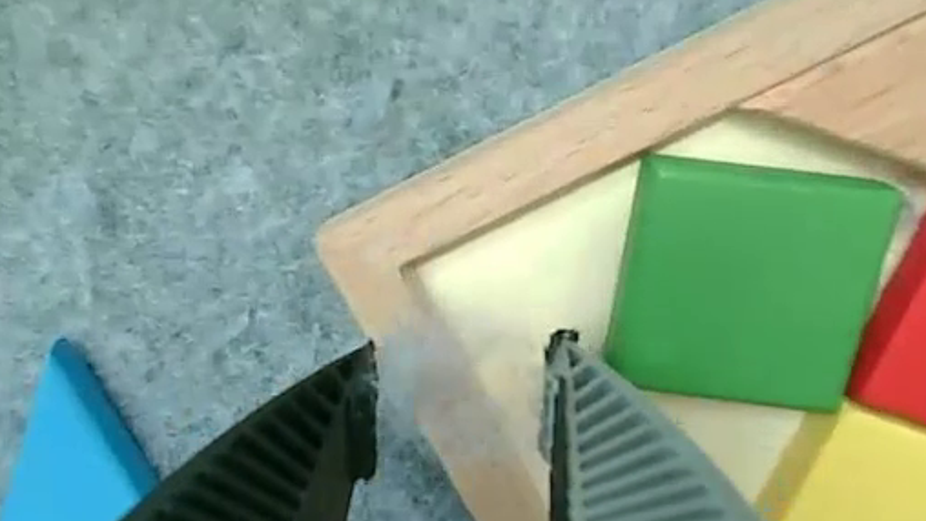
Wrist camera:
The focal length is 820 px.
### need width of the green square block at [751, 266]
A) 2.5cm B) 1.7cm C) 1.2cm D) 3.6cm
D) 3.6cm

